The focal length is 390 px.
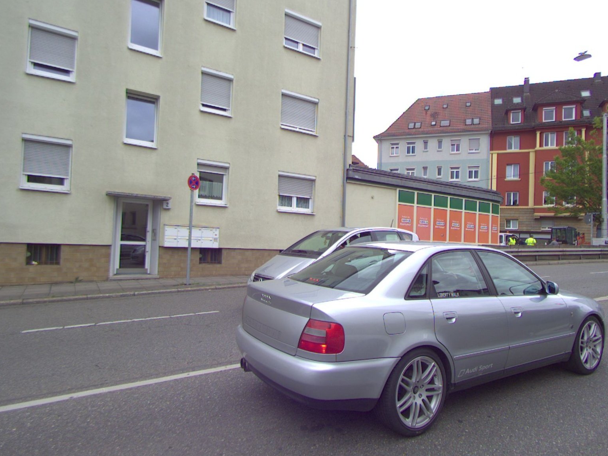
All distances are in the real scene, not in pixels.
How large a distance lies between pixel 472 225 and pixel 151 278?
16.0 meters

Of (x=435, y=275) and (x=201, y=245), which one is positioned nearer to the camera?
(x=435, y=275)

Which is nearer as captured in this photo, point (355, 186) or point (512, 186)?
point (355, 186)

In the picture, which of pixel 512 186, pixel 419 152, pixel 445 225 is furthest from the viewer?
pixel 419 152

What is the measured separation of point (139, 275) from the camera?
1158 cm

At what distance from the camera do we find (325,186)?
15.3m

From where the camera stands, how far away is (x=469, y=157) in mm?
48822

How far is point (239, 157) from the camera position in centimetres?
1335

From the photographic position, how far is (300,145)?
14.6 m

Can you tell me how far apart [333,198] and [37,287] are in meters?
10.0

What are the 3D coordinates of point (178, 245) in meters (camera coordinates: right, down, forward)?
(-3.92, 0.54, 12.30)

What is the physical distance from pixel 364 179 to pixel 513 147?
39.0 m

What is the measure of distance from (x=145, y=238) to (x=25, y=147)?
381 centimetres

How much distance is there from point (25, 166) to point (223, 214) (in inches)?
216

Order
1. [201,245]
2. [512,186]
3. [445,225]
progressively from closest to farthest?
[201,245], [445,225], [512,186]

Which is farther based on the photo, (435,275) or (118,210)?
(118,210)

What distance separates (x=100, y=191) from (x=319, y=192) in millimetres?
7549

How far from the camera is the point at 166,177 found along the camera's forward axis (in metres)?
12.1

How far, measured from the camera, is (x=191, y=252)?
12.5 m

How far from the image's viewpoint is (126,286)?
32.4ft

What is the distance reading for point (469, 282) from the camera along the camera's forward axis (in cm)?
331

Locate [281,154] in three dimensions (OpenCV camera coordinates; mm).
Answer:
(-812, -2563, 14190)

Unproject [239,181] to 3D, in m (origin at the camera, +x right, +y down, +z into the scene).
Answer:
(-2.19, -1.51, 13.33)
